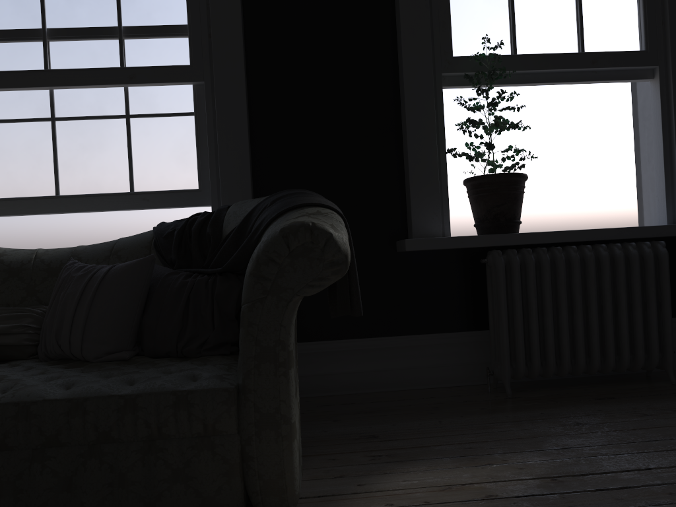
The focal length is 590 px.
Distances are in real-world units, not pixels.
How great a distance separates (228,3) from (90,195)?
1371 millimetres

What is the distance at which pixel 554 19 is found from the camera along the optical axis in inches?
141

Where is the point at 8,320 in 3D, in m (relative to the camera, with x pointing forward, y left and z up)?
(2.61, 1.47, -0.25)

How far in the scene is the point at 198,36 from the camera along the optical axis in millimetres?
3414

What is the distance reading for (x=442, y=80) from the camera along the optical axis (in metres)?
3.57

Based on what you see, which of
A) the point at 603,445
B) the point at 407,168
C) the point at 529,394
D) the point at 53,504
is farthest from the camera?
the point at 407,168

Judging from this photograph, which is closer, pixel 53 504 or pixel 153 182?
pixel 53 504

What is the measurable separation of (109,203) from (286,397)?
2086 millimetres

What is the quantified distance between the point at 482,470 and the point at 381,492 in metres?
0.42

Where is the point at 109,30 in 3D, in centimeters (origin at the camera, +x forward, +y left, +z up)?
(340, 133, 136)

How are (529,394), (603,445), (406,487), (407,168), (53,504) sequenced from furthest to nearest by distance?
(407,168), (529,394), (603,445), (406,487), (53,504)

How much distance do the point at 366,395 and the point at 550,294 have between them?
1.22m

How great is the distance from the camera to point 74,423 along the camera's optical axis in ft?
6.07

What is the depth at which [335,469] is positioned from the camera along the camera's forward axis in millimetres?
2268

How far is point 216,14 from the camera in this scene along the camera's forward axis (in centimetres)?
339

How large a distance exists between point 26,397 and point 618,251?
119 inches

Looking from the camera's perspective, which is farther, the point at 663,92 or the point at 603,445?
the point at 663,92

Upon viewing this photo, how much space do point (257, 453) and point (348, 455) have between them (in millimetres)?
644

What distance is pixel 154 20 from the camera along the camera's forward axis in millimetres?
3419

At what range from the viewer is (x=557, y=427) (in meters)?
2.65

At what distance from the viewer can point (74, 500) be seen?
182cm

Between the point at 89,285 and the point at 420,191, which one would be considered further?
the point at 420,191

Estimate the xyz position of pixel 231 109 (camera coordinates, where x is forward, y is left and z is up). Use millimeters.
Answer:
(3397, 619, 905)
